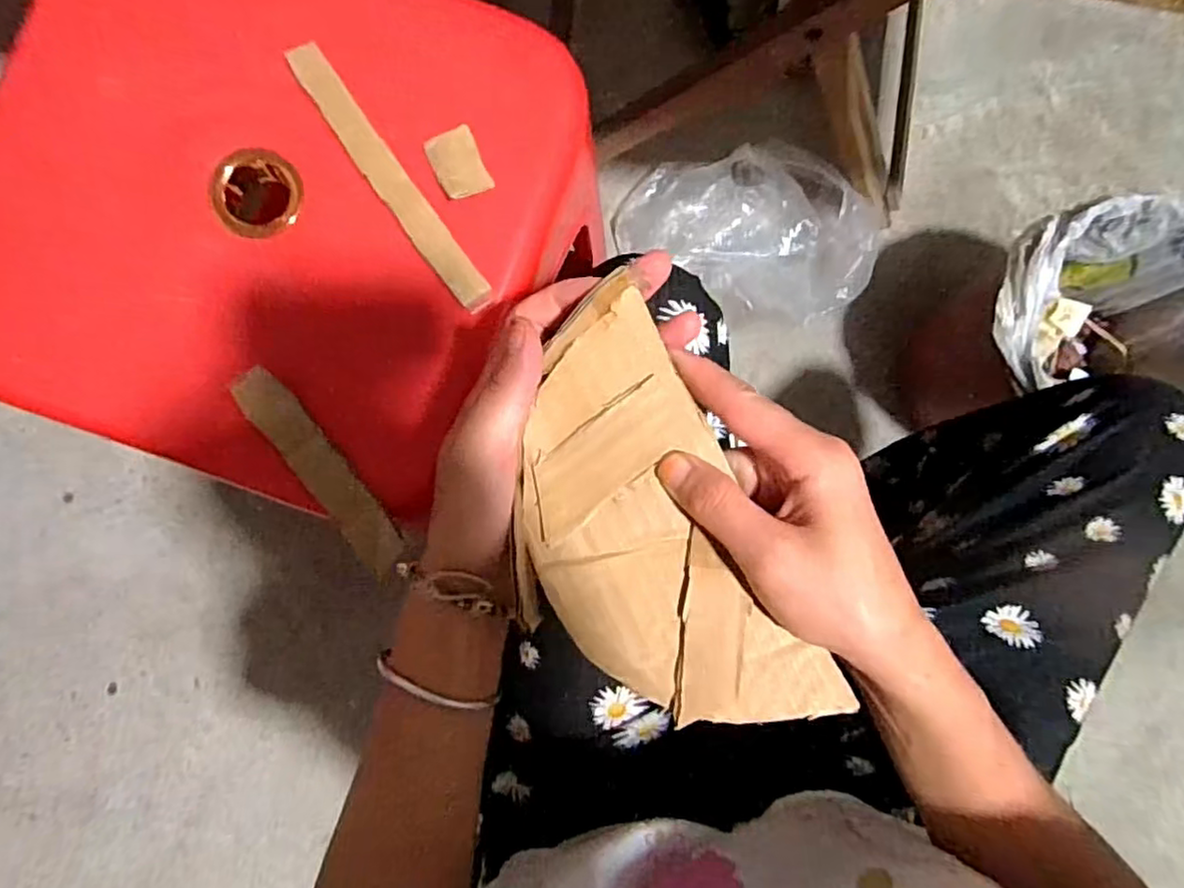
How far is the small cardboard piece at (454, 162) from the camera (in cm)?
33.8
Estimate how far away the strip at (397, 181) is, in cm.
33.8
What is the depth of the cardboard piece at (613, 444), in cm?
26.6
